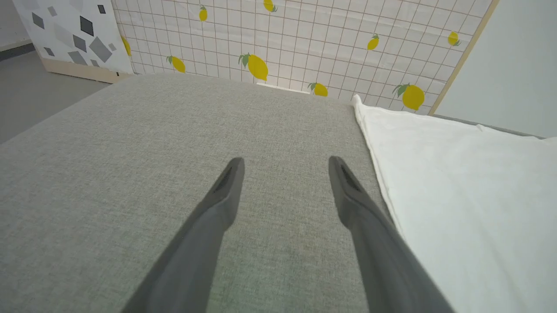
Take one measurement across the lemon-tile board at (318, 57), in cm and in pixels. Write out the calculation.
Physical size ≈ 124.2 cm
Opposite edges: (131, 57), (461, 57)
Size in pixels = 461 − 131 = 330 px
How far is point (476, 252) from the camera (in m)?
0.14
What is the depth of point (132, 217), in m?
0.15
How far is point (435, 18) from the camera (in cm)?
61.9
